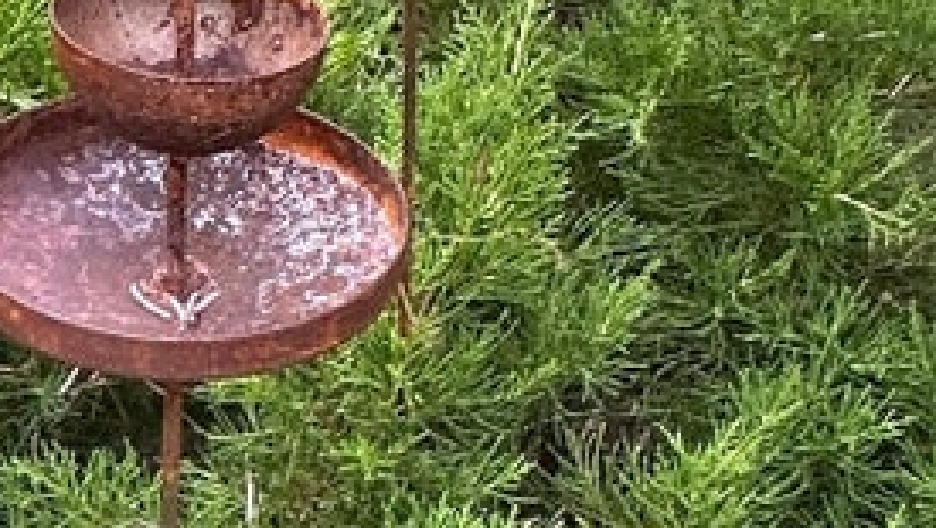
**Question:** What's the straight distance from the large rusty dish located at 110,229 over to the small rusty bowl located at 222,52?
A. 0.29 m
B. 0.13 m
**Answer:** B. 0.13 m

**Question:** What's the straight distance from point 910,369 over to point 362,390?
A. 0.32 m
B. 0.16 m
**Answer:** A. 0.32 m

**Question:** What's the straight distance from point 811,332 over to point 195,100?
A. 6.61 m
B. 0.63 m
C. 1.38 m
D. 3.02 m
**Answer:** B. 0.63 m

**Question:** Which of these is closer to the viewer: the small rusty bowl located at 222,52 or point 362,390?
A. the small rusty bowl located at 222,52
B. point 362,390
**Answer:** A. the small rusty bowl located at 222,52

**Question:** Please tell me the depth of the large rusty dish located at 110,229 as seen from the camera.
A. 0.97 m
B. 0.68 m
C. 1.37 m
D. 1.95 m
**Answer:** C. 1.37 m

